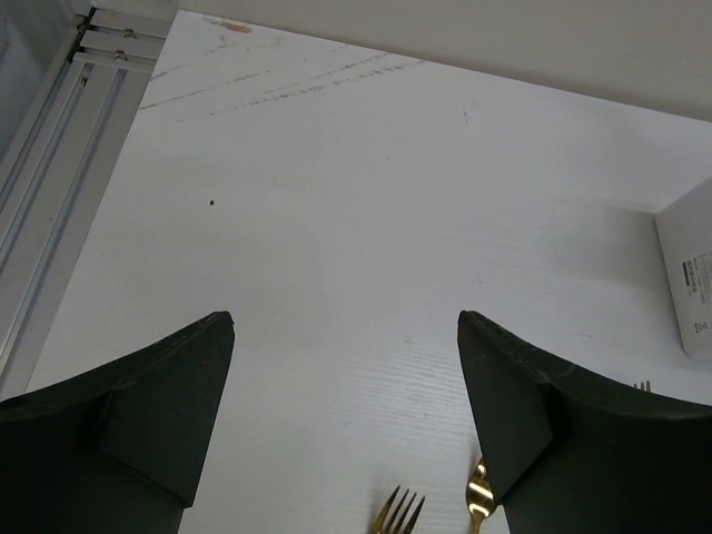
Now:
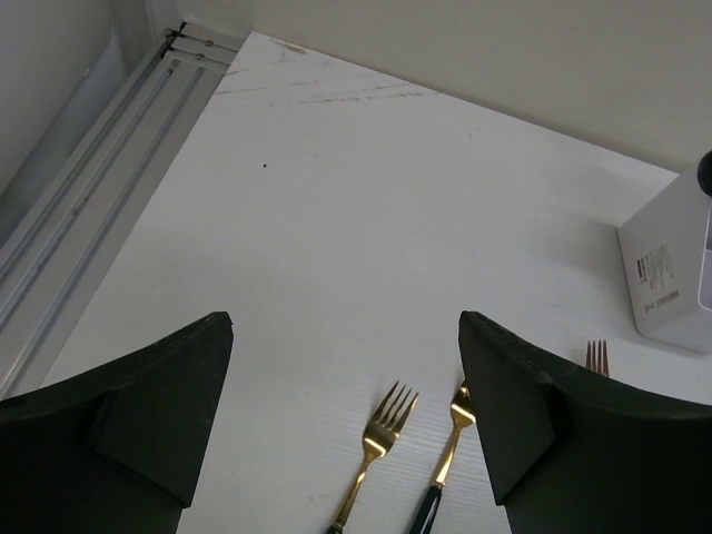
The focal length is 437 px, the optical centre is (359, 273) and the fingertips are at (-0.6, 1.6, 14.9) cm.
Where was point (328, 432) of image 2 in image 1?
out of view
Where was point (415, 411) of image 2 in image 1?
[426, 507]
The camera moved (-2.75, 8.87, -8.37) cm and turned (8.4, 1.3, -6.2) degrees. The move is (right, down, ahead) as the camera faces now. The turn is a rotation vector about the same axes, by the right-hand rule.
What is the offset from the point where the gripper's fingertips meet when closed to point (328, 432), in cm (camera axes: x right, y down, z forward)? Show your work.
Match in image 1: out of view, so can't triangulate
Estimated depth: about 31.9 cm
Right of the camera = (x - centre x) * depth / focal length = (328 - 359) * 31.9 / 437 = -2.3 cm
Down from the camera = (y - centre y) * depth / focal length = (432 - 273) * 31.9 / 437 = 11.6 cm
Offset = (right, down, depth) - fingertips = (-2.3, 11.6, 31.9) - (-0.6, 1.6, 14.9) = (-1.7, 10.0, 17.0) cm
Between the fingers? no
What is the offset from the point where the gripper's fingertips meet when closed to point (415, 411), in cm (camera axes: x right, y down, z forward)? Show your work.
Match in image 1: (426, 507)
Lens distortion: small
With the camera's turn undone = (426, 507) rotated by (-8.4, -1.3, 6.2) degrees = (390, 602)
Shift in y = 602 - 411 = 191 px
Pixels from centre = 602 - 273 = 329 px
Depth = (focal length * move down - pixels from centre * move ahead) / shift = (437 * 8.87 - 329 * (-8.37)) / 191 = (3876.19 - (-2753.73)) / 191 = 6629.92 / 191 = 34.7 cm
Right of the camera = (x - centre x) * depth / focal length = (415 - 359) * 34.7 / 437 = 4.4 cm
Down from the camera = (y - centre y) * depth / focal length = (411 - 273) * 34.7 / 437 = 11.0 cm
Offset = (right, down, depth) - fingertips = (4.4, 11.0, 34.7) - (-0.6, 1.6, 14.9) = (5.0, 9.4, 19.8) cm
Between the fingers? no
